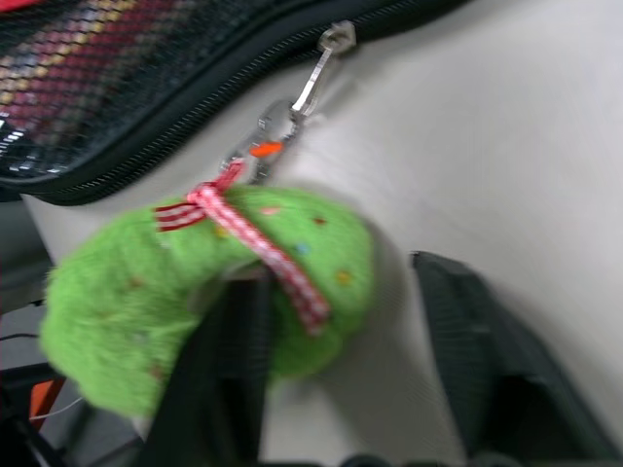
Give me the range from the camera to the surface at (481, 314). 74 millimeters
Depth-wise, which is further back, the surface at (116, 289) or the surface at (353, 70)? The surface at (353, 70)
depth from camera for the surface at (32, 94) 136 millimeters
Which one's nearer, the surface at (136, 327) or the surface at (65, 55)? The surface at (136, 327)
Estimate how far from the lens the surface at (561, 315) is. 102 millimeters
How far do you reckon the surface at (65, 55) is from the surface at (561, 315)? 180 millimeters
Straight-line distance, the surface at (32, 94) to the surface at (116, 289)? 91 millimeters
